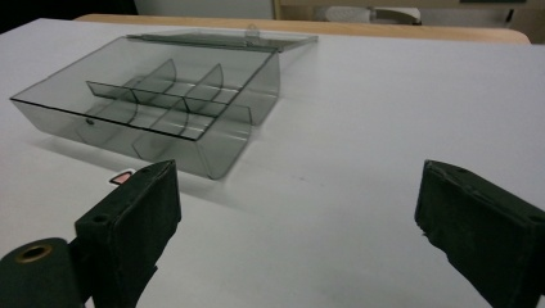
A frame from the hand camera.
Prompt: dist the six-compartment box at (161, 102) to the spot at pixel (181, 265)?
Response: Approximately 14.9 cm.

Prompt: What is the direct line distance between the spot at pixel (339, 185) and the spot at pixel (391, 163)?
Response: Approximately 4.1 cm.

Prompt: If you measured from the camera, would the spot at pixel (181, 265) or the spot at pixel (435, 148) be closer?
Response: The spot at pixel (181, 265).

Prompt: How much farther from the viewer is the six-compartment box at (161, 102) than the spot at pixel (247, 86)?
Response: Approximately 5.0 cm.

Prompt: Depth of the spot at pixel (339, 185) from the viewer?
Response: Approximately 18.1 cm.

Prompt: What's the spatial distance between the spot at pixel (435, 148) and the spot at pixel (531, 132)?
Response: Approximately 7.1 cm.

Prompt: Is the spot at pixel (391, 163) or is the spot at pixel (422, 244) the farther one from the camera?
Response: The spot at pixel (391, 163).

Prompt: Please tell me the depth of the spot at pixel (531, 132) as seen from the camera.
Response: Approximately 19.8 cm.

